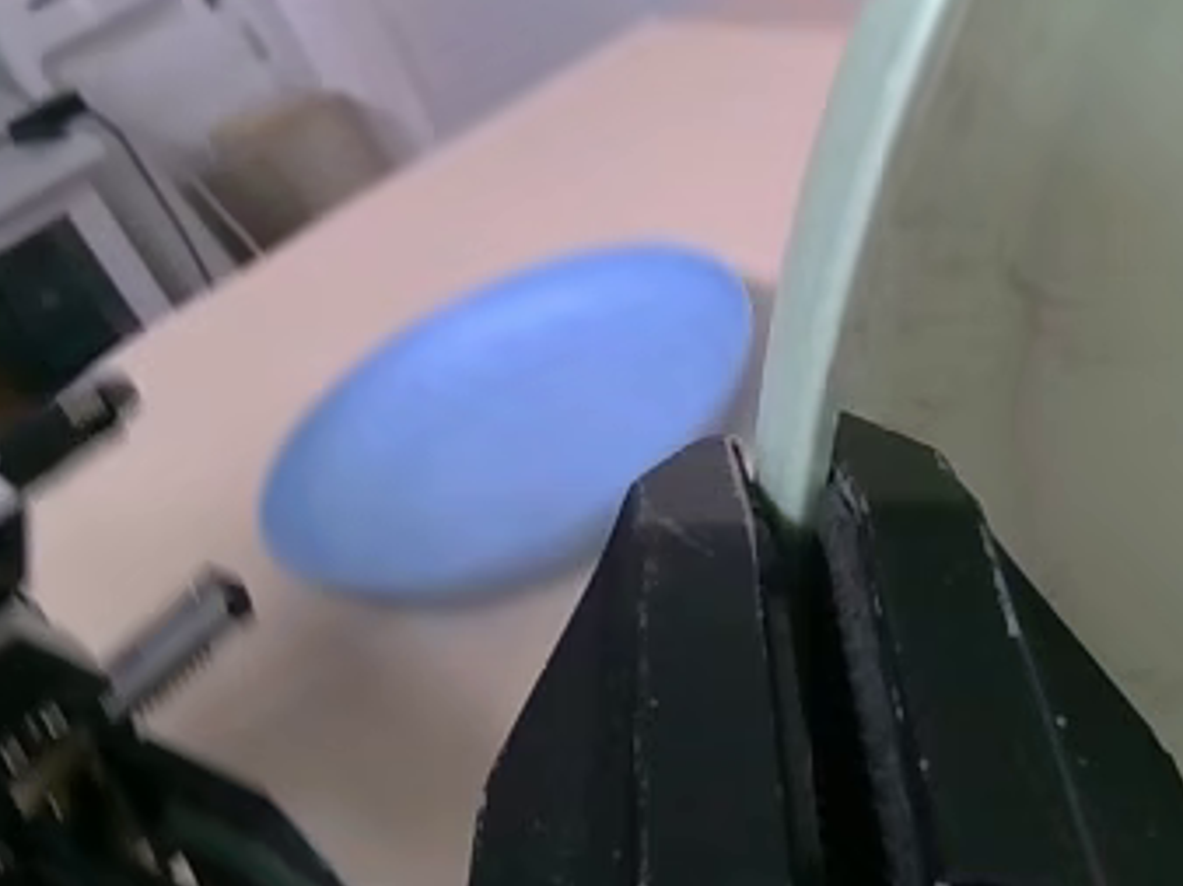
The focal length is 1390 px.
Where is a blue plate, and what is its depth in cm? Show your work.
Position in the image: (372, 502)
Edge pixels: (271, 552), (750, 313)
Span in the image = sqrt((750 - 271)^2 + (552 - 313)^2) = 535 px
Real span ≈ 18.5 cm
Depth = focal length * real span / span in the image = 1390 * 18.5 / 535 = 48.1 cm
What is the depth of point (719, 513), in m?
0.077
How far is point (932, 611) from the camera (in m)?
0.070
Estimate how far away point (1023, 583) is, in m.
0.072
